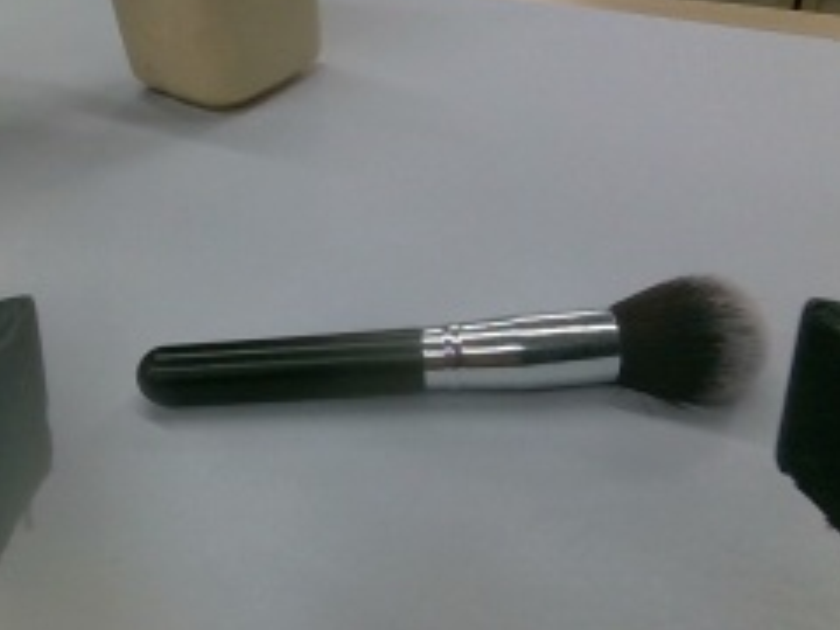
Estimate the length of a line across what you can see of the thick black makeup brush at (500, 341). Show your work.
Physical size ≈ 13.5 cm
Endpoints: (236, 341), (761, 341)
Apparent size = 761 - 236 = 525 px
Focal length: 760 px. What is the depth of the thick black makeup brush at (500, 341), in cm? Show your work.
Distance = focal length · physical size / apparent size = 760 · 13.5 / 525 = 19.5 cm
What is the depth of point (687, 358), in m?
0.189
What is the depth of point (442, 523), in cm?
17.6
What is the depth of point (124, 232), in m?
0.288
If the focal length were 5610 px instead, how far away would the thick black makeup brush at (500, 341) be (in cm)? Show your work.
Distance = focal length · physical size / apparent size = 5610 · 13.5 / 525 = 144.3 cm
